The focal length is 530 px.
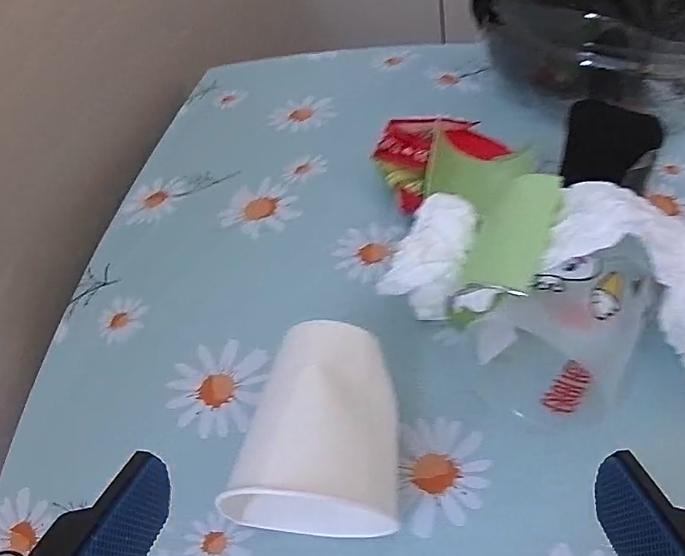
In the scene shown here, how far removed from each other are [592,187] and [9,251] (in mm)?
394

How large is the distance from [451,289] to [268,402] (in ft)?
0.38

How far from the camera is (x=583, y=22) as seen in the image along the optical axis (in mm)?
326

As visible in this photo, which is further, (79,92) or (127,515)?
(79,92)

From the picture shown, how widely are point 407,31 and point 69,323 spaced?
1.36m

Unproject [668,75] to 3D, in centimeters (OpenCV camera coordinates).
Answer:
(24.8, -16.2, 33.3)

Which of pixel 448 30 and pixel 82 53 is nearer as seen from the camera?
pixel 82 53

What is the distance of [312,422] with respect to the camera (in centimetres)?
21.2

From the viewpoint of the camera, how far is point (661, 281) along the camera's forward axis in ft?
0.76

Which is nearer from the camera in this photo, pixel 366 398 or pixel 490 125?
pixel 366 398

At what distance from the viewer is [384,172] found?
1.213 feet

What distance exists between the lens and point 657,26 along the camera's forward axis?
0.30 metres

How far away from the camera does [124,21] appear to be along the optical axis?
0.48 meters

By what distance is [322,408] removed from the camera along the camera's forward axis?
0.22 metres

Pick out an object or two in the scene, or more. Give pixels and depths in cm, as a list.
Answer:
- white paper cup [318,438]: 20.7 cm

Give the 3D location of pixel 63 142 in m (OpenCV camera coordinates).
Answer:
(-0.242, -0.119, 0.402)

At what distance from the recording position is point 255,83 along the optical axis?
21.77 inches

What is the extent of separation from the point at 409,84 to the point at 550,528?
0.42 metres
